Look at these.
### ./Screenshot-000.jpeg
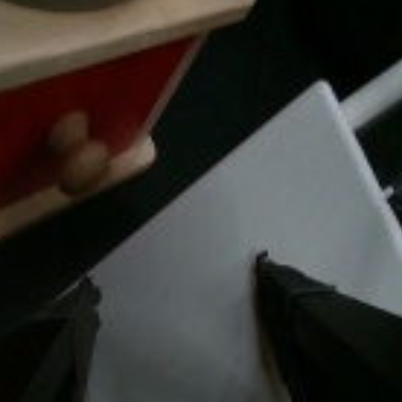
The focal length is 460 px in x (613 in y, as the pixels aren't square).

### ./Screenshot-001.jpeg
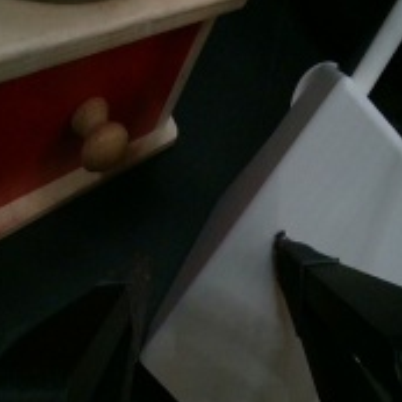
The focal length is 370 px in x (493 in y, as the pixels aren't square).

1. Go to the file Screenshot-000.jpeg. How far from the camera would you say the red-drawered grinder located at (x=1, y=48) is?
122 millimeters
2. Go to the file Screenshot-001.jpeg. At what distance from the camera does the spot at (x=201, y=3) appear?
148 millimeters
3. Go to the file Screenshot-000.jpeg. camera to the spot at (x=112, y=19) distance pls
145 millimeters
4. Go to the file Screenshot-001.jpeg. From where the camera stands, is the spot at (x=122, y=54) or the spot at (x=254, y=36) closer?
the spot at (x=122, y=54)
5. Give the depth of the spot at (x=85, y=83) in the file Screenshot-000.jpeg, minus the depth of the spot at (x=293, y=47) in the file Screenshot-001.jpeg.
-181 millimeters
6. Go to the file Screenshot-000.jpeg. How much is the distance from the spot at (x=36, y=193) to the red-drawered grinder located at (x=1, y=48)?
103 millimeters
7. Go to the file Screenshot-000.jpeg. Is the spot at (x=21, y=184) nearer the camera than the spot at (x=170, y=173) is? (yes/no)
yes
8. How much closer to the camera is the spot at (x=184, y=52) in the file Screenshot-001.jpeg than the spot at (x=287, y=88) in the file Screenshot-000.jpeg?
186 millimeters
